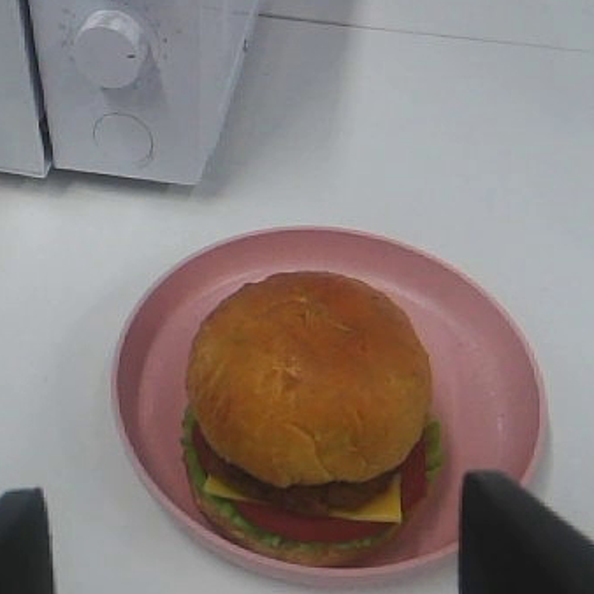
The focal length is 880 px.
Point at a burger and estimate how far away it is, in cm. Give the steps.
Pixel: (311, 456)
Opposite edges: (312, 271), (312, 565)
Span in the image = 565 - 271 = 294 px
Real span ≈ 12.2 cm
Distance = focal length * real span / span in the image = 880 * 12.2 / 294 = 36.5 cm
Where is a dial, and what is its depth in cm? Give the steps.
Pixel: (109, 44)
Opposite edges: (94, 81), (128, 14)
Span in the image = sqrt((128 - 94)^2 + (81 - 14)^2) = 75 px
Real span ≈ 3.9 cm
Distance = focal length * real span / span in the image = 880 * 3.9 / 75 = 45.8 cm
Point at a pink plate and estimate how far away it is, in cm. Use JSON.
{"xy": [487, 405], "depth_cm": 43.6}
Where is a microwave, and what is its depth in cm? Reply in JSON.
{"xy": [27, 48], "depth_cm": 48.2}
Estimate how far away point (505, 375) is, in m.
0.44
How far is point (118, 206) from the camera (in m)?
0.54
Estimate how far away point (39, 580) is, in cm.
10.9
